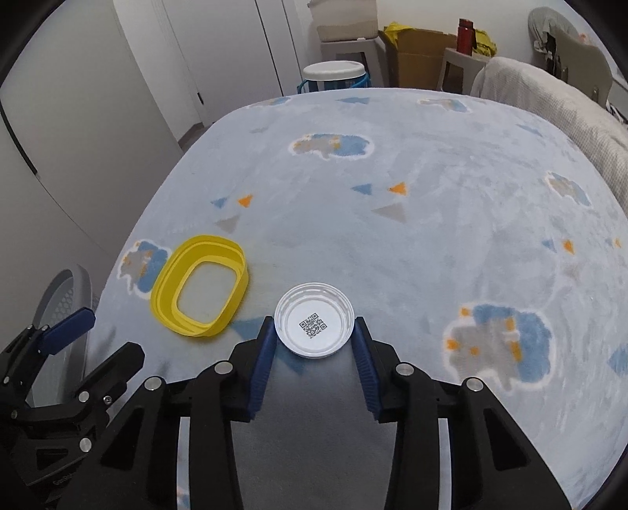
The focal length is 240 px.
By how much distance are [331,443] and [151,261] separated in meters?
0.209

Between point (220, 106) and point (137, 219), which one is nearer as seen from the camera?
point (137, 219)

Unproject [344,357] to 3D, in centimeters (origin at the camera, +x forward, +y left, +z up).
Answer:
(12.2, -1.6, -5.1)

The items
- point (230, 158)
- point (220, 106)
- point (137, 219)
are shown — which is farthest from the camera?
point (220, 106)

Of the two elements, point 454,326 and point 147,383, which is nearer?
point 147,383

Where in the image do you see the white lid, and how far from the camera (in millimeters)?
(314,320), 125 millimeters

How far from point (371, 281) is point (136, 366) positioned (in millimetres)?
149

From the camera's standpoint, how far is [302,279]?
0.152 metres

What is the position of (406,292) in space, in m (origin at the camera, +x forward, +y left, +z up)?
(0.135, -0.054, -0.018)

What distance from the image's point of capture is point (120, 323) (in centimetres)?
15.9

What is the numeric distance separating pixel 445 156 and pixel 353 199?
11.6 centimetres

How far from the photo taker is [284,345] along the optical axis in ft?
0.393

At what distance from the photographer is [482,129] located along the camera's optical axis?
223 millimetres

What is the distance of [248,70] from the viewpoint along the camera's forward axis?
1212 mm

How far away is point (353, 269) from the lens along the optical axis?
150 mm

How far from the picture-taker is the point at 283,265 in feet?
0.526

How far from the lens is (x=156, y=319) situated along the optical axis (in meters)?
0.155
